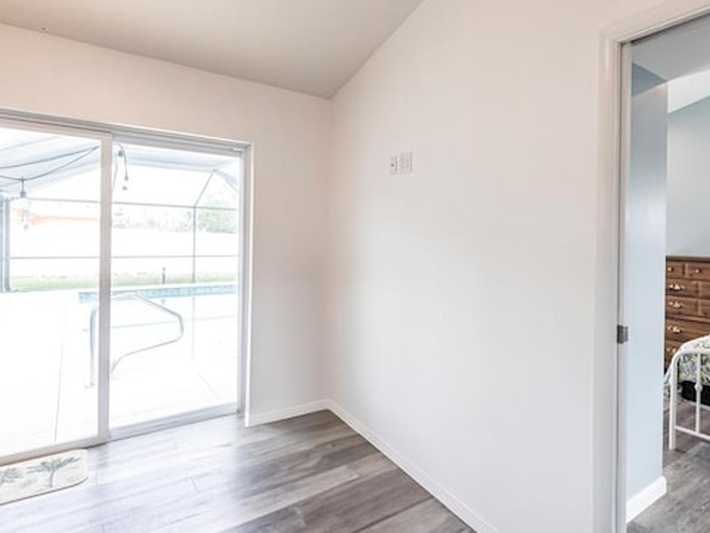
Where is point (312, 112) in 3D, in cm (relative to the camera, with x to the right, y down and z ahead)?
(-34, -128, 332)

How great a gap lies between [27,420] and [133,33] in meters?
2.61

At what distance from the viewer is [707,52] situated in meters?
1.57

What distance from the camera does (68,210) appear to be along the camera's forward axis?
2.84 metres

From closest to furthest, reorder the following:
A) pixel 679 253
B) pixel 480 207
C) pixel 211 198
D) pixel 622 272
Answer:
pixel 622 272, pixel 480 207, pixel 211 198, pixel 679 253

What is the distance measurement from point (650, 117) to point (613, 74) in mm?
747

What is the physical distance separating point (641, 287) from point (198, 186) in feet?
10.2

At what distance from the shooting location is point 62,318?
2.91 meters

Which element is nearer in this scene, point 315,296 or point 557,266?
point 557,266

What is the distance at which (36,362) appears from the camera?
9.61 feet

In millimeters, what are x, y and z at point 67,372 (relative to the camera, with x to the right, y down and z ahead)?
(-1973, 726, 3004)

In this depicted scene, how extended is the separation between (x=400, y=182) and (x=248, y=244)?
1366 millimetres

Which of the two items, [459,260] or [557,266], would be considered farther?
[459,260]

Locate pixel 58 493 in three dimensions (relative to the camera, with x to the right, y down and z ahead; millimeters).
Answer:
(-1613, 1242, 2419)

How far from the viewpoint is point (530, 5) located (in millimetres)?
1641

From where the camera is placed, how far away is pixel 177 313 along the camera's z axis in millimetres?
3401

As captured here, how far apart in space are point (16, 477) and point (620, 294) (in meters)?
3.35

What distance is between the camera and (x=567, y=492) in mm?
1583

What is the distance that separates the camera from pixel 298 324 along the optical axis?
3.40 m

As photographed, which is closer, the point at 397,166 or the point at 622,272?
the point at 622,272

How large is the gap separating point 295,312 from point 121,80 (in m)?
2.01

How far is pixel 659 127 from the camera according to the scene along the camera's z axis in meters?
1.93

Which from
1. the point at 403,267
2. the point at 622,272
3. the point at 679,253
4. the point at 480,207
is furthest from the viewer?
the point at 679,253
